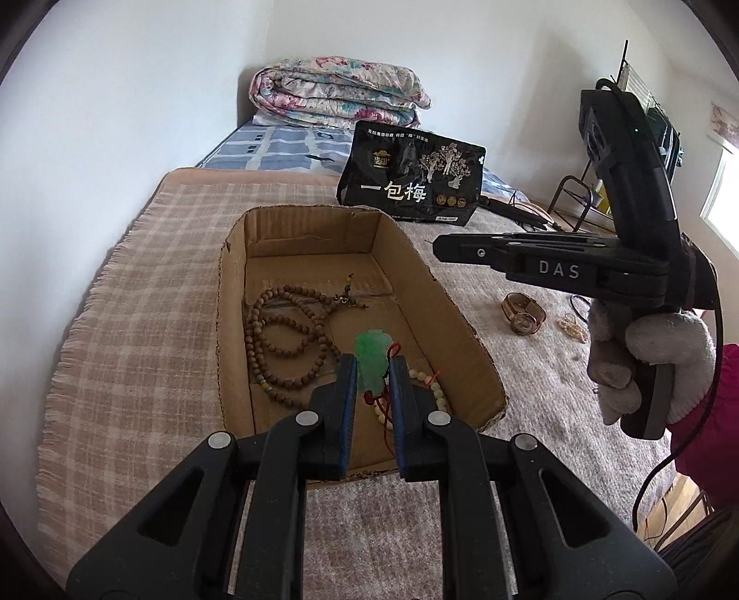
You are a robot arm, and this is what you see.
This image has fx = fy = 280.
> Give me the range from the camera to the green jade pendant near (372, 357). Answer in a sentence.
The range from the camera to the green jade pendant near (372, 357) is 4.8 in.
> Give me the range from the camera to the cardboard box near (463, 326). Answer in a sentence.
The range from the camera to the cardboard box near (463, 326) is 8.4 in.
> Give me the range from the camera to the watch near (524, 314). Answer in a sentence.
The range from the camera to the watch near (524, 314) is 11.7 in.
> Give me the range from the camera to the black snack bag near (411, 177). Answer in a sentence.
The range from the camera to the black snack bag near (411, 177) is 16.3 in.
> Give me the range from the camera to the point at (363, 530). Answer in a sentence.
The range from the camera to the point at (363, 530) is 5.5 in.
